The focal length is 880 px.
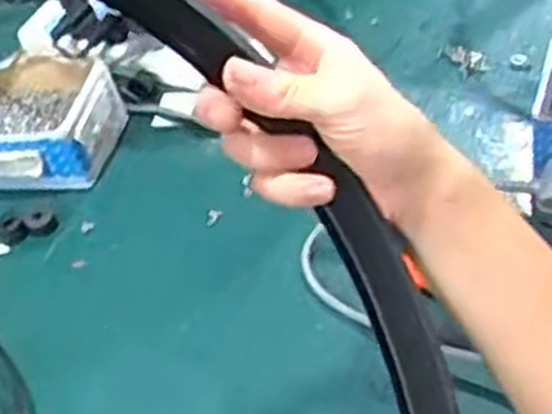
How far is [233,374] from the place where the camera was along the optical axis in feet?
2.100

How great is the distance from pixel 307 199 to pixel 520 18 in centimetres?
53.7

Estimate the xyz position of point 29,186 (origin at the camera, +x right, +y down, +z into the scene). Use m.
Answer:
(-0.220, -0.019, 0.800)

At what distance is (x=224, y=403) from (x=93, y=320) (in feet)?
0.434

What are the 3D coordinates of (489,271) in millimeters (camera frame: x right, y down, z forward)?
(106, 32, 435)

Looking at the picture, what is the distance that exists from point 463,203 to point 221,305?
0.989ft

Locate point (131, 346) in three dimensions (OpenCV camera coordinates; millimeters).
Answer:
(-108, 103, 672)

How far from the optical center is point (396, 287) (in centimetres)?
43.9

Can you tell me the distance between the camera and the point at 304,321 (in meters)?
0.656

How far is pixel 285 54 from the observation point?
0.441 m

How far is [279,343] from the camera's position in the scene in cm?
64.8

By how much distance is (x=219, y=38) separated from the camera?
408mm

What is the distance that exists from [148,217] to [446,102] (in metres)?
0.283

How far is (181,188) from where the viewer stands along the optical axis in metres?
0.775

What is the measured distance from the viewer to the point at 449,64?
0.834 m

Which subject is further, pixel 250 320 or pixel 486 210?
pixel 250 320

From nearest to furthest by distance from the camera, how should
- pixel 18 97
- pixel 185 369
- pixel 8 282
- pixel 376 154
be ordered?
pixel 376 154 < pixel 185 369 < pixel 8 282 < pixel 18 97

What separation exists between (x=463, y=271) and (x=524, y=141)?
1.123 ft

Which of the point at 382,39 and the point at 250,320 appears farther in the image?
the point at 382,39

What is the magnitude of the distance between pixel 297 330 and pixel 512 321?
238mm

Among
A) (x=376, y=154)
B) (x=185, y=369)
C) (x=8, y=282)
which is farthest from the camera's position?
(x=8, y=282)

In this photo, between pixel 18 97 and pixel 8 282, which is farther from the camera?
pixel 18 97

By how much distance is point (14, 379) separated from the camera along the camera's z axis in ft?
2.170
